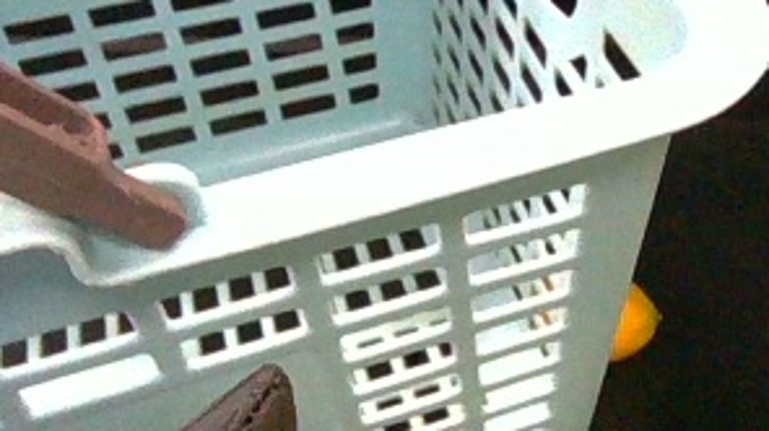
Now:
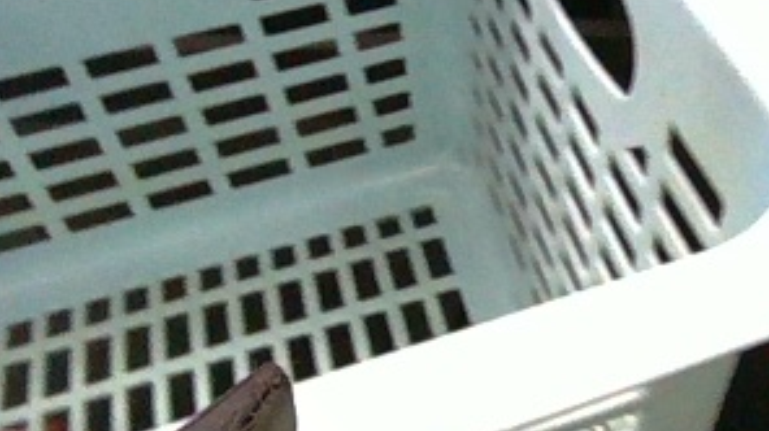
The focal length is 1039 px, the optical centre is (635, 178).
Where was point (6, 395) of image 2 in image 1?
hidden
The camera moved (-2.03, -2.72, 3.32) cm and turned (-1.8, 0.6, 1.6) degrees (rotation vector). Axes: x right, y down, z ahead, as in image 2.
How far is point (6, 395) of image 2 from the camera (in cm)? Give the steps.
Same point in image 1: hidden, so can't triangulate
Depth ≈ 37.4 cm
